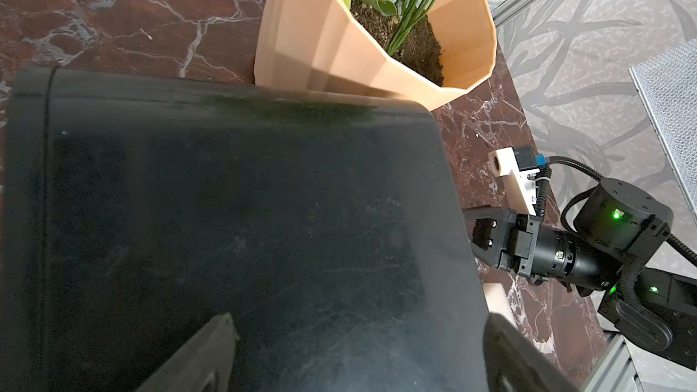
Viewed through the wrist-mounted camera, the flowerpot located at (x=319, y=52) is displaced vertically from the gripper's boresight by 0.05 m up.
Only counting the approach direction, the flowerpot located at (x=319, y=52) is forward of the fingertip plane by 0.16 m.
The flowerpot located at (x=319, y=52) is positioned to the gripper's left.
